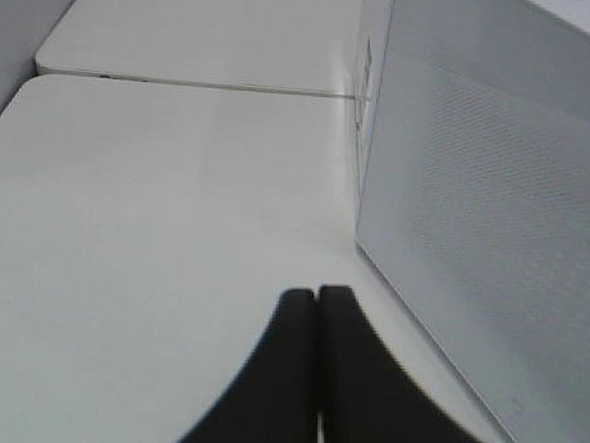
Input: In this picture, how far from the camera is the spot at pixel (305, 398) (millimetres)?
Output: Somewhere near 84 millimetres.
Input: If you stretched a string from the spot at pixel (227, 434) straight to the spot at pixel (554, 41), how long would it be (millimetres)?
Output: 244 millimetres
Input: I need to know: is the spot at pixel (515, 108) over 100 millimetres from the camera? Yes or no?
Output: yes
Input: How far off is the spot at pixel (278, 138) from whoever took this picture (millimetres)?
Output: Estimated at 597 millimetres.
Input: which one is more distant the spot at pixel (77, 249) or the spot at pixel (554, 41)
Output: The spot at pixel (77, 249) is more distant.
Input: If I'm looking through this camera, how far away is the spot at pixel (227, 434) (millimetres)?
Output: It's 75 millimetres away.
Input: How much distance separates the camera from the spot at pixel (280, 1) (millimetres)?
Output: About 800 millimetres.
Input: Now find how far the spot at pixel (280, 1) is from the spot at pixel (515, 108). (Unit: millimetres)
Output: My estimate is 567 millimetres.
